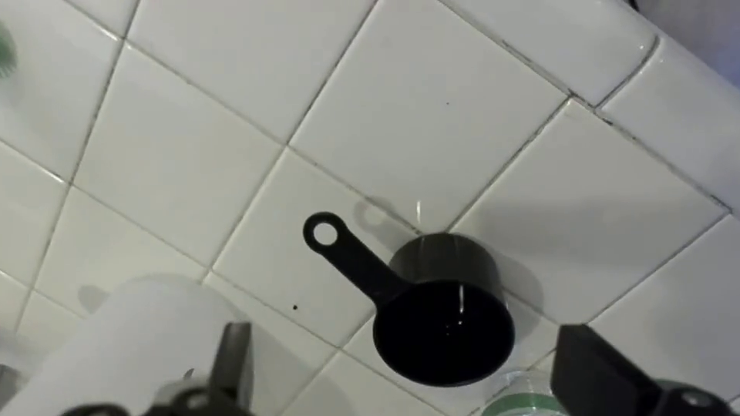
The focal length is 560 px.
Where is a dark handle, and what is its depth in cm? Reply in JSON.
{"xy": [348, 253], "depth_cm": 29.9}
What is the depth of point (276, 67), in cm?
31.9
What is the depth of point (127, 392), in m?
0.316
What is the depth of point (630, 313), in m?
0.351
